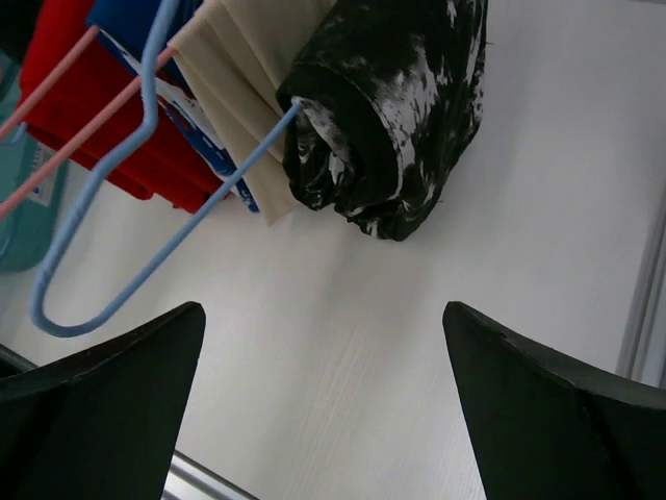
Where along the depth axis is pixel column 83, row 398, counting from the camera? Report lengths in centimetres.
7.6 cm.
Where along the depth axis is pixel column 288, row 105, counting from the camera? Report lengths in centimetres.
22.0 cm.
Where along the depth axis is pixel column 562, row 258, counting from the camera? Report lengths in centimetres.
43.8 cm.
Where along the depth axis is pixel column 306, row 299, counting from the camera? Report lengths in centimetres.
49.3 cm.
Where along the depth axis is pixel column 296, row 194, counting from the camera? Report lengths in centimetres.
35.9 cm.
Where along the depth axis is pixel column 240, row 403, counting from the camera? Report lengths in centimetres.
48.2 cm.
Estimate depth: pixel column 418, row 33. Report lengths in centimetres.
21.8 cm.
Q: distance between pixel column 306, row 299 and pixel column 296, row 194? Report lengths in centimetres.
17.1 cm.
